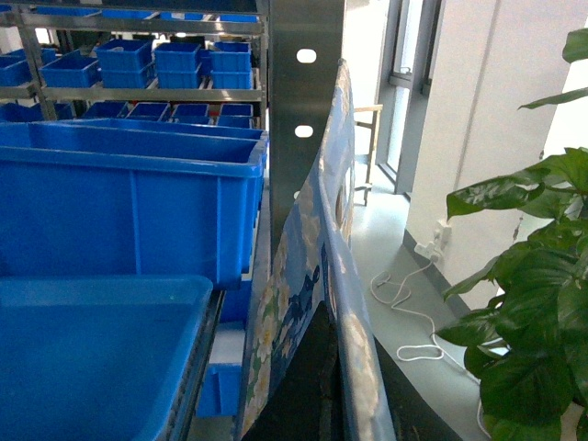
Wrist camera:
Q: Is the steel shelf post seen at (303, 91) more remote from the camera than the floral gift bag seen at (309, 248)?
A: yep
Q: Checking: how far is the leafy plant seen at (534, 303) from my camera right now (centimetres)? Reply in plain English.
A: 84 cm from the camera.
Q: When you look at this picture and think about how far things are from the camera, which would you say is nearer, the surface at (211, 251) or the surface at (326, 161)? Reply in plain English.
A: the surface at (326, 161)
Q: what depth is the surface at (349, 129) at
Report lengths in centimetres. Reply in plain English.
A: It's roughly 14 cm from the lens.
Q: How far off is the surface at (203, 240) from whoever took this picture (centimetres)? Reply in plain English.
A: Looks like 45 cm.
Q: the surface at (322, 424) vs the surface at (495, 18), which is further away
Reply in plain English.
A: the surface at (495, 18)
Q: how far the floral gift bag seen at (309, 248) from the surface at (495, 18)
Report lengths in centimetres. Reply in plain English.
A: That's roughly 157 cm.
